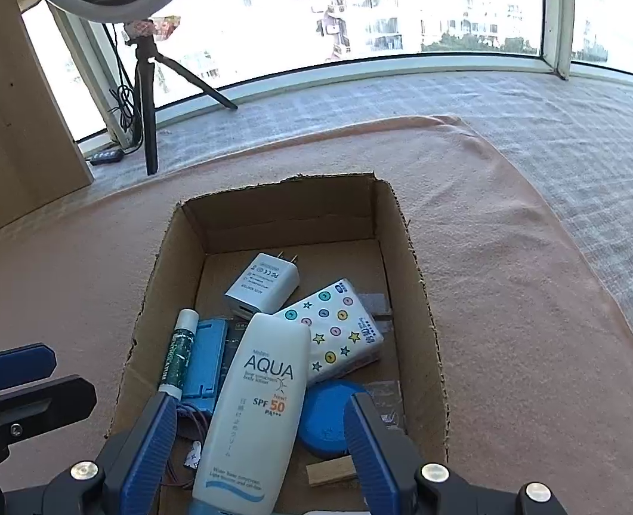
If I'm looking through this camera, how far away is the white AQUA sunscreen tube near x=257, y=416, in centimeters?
That's 18 cm.
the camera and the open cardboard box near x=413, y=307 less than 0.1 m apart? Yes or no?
No
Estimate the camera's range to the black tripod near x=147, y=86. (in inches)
It's 17 in away.
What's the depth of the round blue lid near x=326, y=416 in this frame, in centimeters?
That's 20 cm.
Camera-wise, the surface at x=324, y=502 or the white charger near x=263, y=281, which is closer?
That's the surface at x=324, y=502.
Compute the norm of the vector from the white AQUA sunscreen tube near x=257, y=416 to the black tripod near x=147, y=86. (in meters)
The distance is about 0.44 m.
